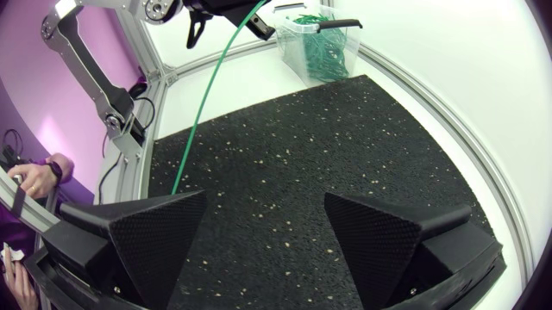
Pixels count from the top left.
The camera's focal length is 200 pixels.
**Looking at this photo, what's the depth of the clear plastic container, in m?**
0.405

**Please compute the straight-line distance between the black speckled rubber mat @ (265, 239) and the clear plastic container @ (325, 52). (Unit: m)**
0.406

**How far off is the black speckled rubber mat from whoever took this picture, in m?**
0.253

